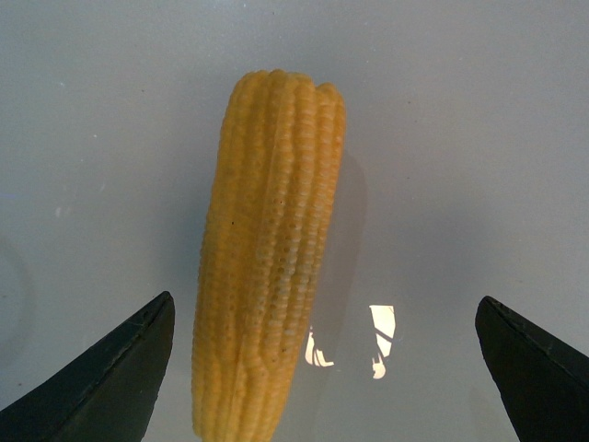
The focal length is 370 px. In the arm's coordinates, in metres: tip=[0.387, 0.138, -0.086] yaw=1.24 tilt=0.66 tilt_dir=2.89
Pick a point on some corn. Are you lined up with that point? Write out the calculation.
Corn: pixel (271, 249)
Going straight down, the gripper lands at: (321, 297)
Gap right in the image ≈ -0.018 m
Gap up in the image ≈ 0.018 m
Image right, in the arm's axes = (cos(yaw), sin(yaw)) = (cos(1.24), sin(1.24)) = (0.325, 0.946)
Image up, in the arm's axes = (-sin(yaw), cos(yaw)) = (-0.946, 0.325)
Move = gap right * image right + gap up * image up = -0.018 * (0.325, 0.946) + 0.018 * (-0.946, 0.325) = (-0.023, -0.011) m
Target = tip + move = (0.387, 0.138) + (-0.023, -0.011) = (0.364, 0.127) m
Length of the move = sqrt((-0.023)^2 + (-0.011)^2) = 0.025 m
Lined up (within 0.02 m)? 0.025 >= 0.02, so no
